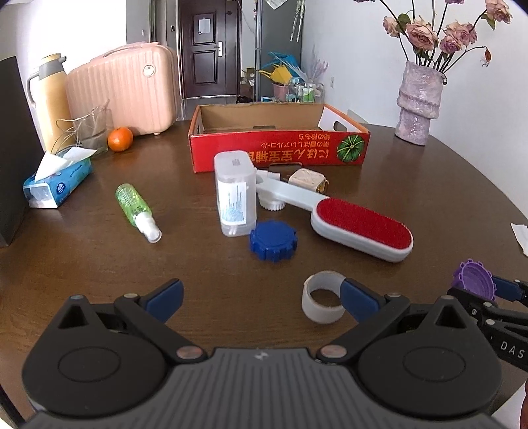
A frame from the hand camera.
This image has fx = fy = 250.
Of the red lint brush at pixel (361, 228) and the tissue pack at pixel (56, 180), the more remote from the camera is the tissue pack.
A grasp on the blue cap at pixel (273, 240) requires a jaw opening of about 2 in.
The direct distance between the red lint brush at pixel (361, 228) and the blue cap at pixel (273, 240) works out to 4 in.
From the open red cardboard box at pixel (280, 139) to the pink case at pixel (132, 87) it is 16 in.
